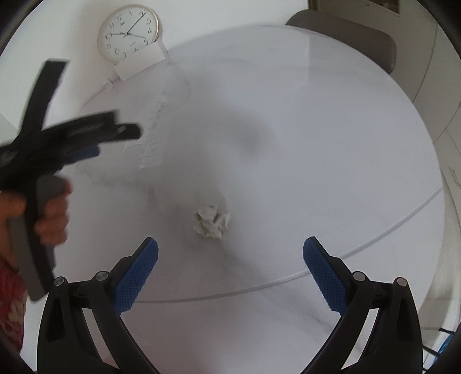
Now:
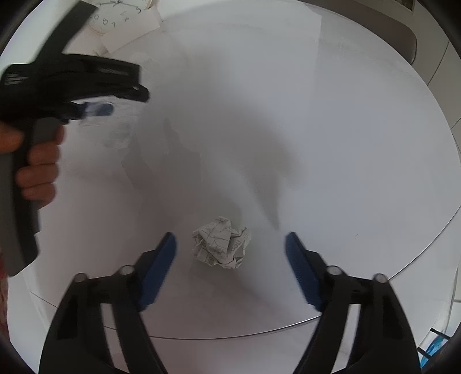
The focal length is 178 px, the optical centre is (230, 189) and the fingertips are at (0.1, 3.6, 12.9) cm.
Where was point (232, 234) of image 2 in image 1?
[217, 214]
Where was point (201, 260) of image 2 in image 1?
[199, 232]
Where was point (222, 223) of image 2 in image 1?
[212, 207]
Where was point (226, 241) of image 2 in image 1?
[213, 219]
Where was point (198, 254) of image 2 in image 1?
[197, 228]
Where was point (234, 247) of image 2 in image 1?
[219, 223]
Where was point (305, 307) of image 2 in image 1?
[280, 267]
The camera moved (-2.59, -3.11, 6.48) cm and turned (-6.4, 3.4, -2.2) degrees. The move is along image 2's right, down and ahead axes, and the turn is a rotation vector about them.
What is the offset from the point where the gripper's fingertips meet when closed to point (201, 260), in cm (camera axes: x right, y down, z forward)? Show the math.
Match in image 1: (199, 232)
Lens distortion: small
Without the rotation = (199, 232) rotated by (6.4, -3.4, 2.2) degrees = (187, 210)
Disparity in y = 210 - 260 = -50 px
Pixels from centre = 210 - 189 = 21 px
Depth = (focal length × move down - pixels from centre × move ahead) / disparity = (178 × (-3.11) - 21 × 6.48) / (-50) = (-553.58 - 136.08) / (-50) = -689.66 / (-50) = 13.8 cm
Right of the camera ≈ -2.4 cm
Down from the camera ≈ 5.9 cm
Offset = (right, down, depth) - fingertips = (-2.4, 5.9, 13.8) - (0.1, 3.6, 12.9) = (-2.5, 2.3, 0.9) cm
Between the fingers? no
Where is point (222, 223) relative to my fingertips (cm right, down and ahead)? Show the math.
Match in image 1: (212, 207)
Lens distortion: small
Without the rotation = (212, 207) rotated by (6.4, -3.4, 2.2) degrees = (201, 186)
Disparity in y = 186 - 223 = -37 px
Pixels from centre = 186 - 189 = -3 px
Depth = (focal length × move down - pixels from centre × move ahead) / disparity = (178 × (-3.11) - (-3) × 6.48) / (-37) = (-553.58 - (-19.44)) / (-37) = -534.14 / (-37) = 14.4 cm
Right of the camera = (x - centre x) × depth / focal length = (222 - 230) × 14.4 / 178 = -0.6 cm
Down from the camera = (y - centre y) × depth / focal length = (223 - 189) × 14.4 / 178 = 2.8 cm
Offset = (right, down, depth) - fingertips = (-0.6, 2.8, 14.4) - (0.1, 3.6, 12.9) = (-0.7, -0.8, 1.5) cm
Between the fingers? no
